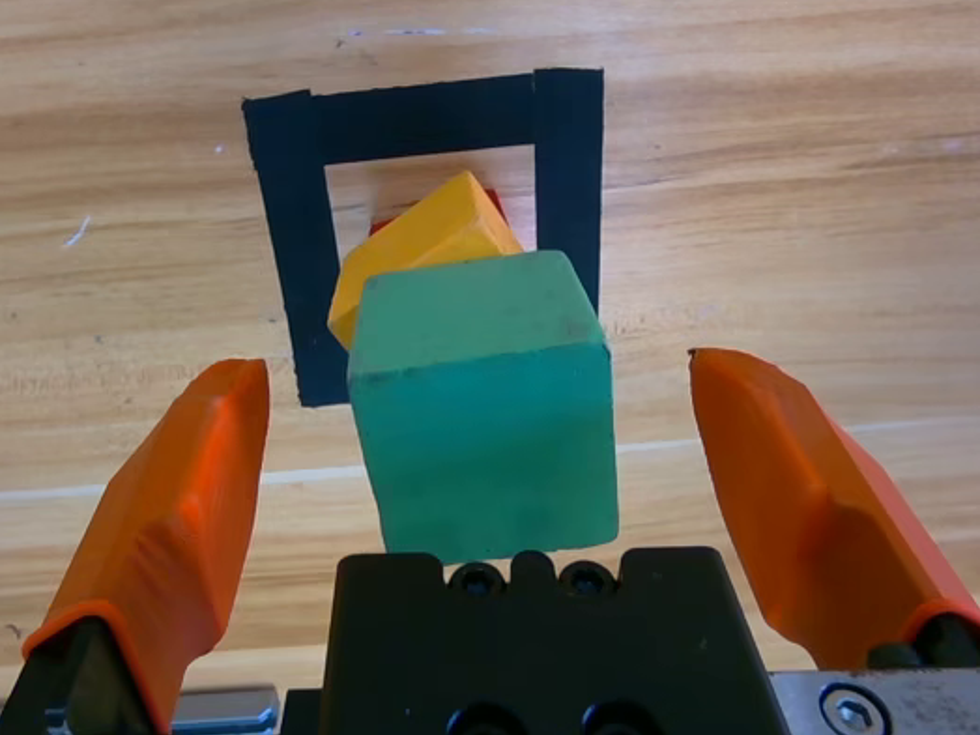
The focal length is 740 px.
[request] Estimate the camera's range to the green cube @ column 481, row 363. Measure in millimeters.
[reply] approx. 113 millimeters
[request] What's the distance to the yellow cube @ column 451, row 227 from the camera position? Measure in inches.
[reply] approx. 5.8 inches
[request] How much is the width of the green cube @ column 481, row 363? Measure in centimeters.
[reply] approx. 4.0 centimeters
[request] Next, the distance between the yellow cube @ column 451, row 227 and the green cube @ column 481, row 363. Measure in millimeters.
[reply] approx. 43 millimeters
